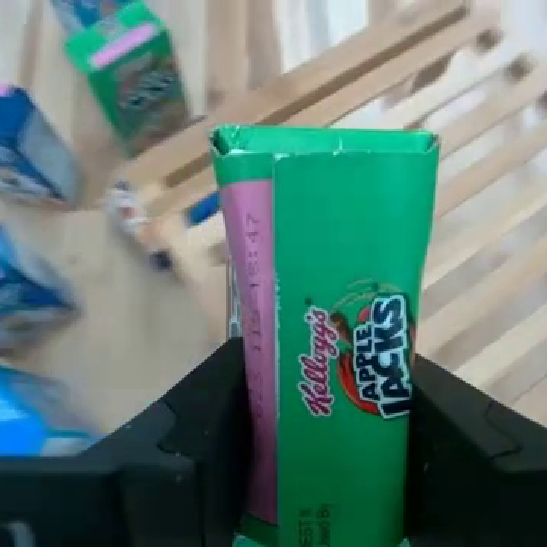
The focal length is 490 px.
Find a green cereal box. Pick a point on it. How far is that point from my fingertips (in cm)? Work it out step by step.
Where the fingertips would meet: at (307, 359), depth ≈ 10.9 cm
Green cereal box: at (120, 52), depth ≈ 35.9 cm
Ahead = object depth − fingertip depth = 35.9 − 10.9 = 25.0 cm
Right of the fingertips ≈ -11.2 cm
Down from the fingertips ≈ -18.2 cm
Total distance = √(ahead² + right² + down²) = √(25.0² + (-11.2)² + (-18.2)²) = 32.9 cm
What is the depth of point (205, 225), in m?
0.26
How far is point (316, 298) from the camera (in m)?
0.07
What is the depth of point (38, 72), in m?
0.51
